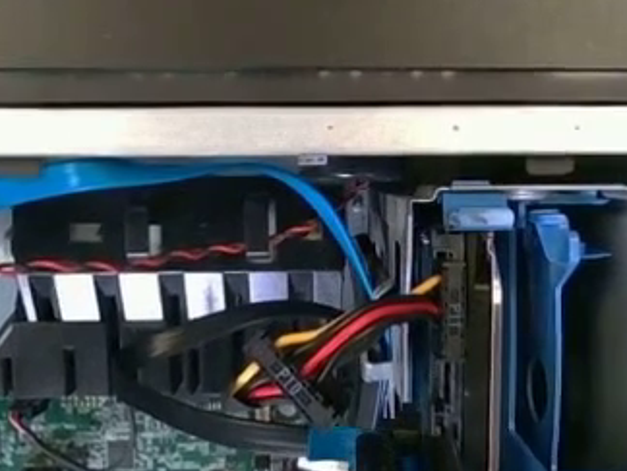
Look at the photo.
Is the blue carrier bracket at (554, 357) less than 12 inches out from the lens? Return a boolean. true
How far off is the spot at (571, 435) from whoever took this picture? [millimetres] around 241 millimetres
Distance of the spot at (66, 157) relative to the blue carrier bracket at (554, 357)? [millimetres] around 143 millimetres
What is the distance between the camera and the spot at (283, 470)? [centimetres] around 33.5 centimetres
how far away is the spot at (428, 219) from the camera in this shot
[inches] around 7.8 inches
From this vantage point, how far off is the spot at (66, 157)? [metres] around 0.176 metres
